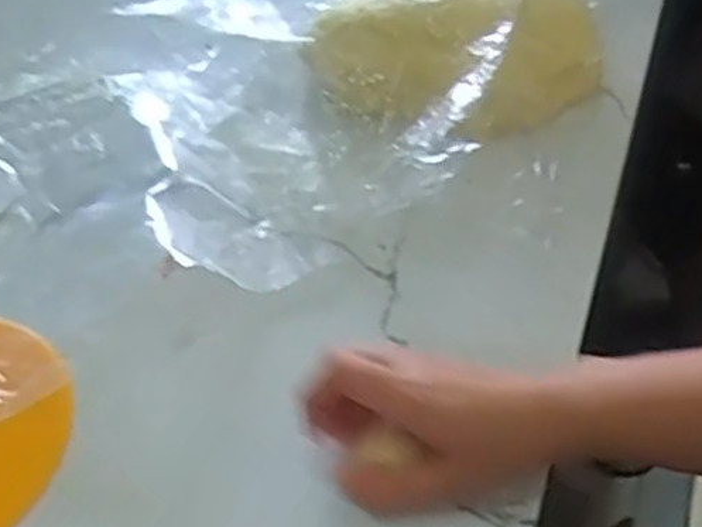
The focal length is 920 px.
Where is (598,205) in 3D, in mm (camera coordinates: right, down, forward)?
(155, -37, 566)

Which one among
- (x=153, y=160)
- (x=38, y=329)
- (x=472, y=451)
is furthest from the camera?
(x=153, y=160)

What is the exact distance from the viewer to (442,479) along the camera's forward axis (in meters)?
0.442

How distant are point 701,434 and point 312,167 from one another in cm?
30.2

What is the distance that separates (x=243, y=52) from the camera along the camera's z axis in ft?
2.023

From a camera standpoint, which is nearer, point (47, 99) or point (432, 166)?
point (432, 166)

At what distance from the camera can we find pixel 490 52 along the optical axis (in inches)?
23.13

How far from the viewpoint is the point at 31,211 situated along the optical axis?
58.9cm

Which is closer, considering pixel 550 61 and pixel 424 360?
pixel 424 360

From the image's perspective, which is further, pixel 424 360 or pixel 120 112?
pixel 120 112

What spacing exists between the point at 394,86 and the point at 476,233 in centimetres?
12.9

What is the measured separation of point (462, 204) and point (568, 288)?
0.260 ft

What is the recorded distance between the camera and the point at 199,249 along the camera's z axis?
522 millimetres

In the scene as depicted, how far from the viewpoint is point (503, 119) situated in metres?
0.574

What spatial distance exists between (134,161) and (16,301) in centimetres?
11.3

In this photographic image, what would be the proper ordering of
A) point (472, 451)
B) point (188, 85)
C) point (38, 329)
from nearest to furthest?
1. point (472, 451)
2. point (38, 329)
3. point (188, 85)

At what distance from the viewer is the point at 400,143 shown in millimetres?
574

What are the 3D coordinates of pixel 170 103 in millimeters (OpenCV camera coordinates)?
(-120, -107, 632)

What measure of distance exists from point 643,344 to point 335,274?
3.367 ft

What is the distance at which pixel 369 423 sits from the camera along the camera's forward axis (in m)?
0.439

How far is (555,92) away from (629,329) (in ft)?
3.017

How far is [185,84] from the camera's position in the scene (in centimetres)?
65.0

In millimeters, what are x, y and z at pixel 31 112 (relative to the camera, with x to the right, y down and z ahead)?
(-215, -103, 650)
